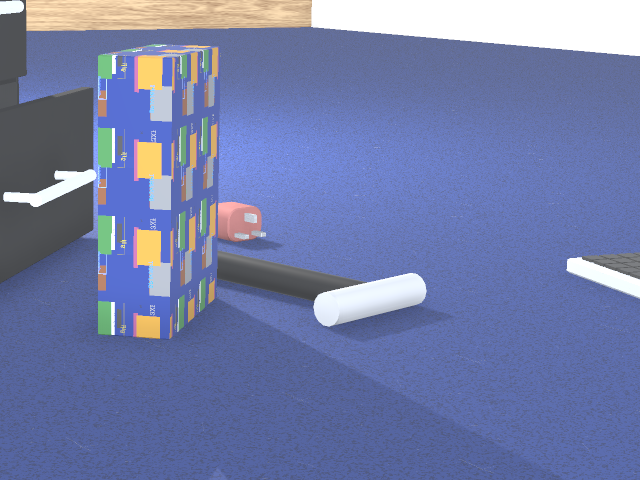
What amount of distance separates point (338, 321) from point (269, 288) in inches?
4.82

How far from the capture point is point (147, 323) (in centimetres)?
112.8

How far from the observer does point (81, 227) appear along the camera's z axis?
1474 mm

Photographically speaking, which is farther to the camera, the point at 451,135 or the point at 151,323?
the point at 451,135

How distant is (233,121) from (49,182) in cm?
119.3

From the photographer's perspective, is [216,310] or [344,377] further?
[216,310]

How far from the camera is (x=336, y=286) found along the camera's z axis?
48.45 inches

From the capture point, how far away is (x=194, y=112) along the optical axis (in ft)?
3.800

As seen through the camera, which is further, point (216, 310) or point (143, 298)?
point (216, 310)

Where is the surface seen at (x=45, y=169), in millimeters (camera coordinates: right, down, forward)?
(-247, -63, 1360)

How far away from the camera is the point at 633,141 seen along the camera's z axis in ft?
7.985

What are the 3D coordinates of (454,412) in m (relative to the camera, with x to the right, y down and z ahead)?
(0.086, 0.111, 0.969)

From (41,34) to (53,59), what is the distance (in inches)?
41.34

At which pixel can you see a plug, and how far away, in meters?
(239, 222), 1.507 meters

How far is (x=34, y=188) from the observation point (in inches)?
52.53

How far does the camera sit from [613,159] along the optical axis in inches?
86.98

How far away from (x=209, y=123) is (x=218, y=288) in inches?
6.50

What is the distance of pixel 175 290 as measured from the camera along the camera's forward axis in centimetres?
113.5
